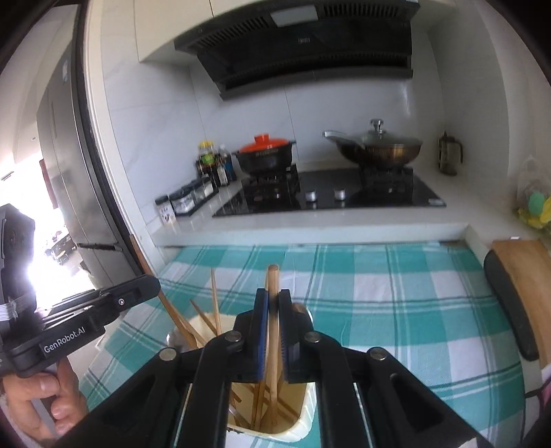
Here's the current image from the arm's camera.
Input: Quick one: the spot at (283, 125) nearer the lens than the spot at (281, 77)?
A) No
B) Yes
Output: A
Input: farther from camera: the spot at (287, 67) than the spot at (104, 136)?
A) Yes
B) No
Output: A
Input: If I drew a straight line from the spot at (208, 278) to the spot at (283, 125), how long would it be?
A) 31.5 centimetres
B) 79.5 centimetres
C) 50.0 centimetres
D) 126.3 centimetres
Output: B
